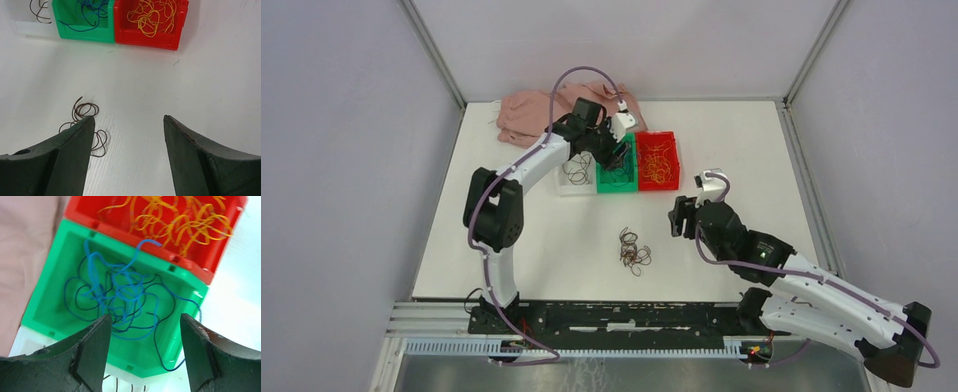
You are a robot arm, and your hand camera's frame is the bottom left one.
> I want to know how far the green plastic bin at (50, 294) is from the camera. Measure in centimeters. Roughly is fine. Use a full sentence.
Relative to the camera, the green plastic bin at (50, 294) sits at a depth of 20 centimeters.
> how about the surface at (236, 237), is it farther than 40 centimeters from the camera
No.
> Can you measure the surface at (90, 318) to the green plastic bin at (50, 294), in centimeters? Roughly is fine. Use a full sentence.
The green plastic bin at (50, 294) lies at a distance from the surface at (90, 318) of about 7 centimeters.
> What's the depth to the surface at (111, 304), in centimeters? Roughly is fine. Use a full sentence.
The camera sees the surface at (111, 304) at a depth of 25 centimeters.
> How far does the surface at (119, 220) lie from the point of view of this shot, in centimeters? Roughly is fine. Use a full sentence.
The surface at (119, 220) lies at roughly 25 centimeters from the camera.
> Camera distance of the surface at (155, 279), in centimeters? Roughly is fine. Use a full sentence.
In camera coordinates, the surface at (155, 279) has a depth of 25 centimeters.
